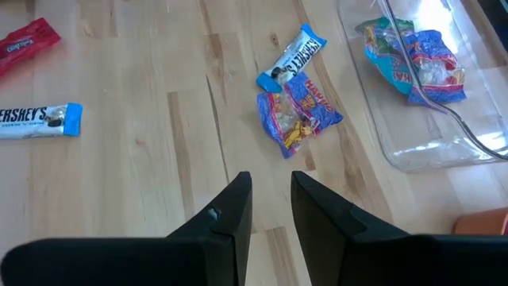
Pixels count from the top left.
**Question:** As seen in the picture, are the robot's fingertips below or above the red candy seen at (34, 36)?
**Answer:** Below.

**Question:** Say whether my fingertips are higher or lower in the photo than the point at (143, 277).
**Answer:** Higher.

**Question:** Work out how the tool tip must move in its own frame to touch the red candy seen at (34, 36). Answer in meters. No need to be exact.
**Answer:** 0.24 meters left, 0.06 meters up, 0.20 meters forward.

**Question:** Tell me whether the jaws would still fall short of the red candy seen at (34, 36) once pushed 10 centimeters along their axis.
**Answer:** Yes.

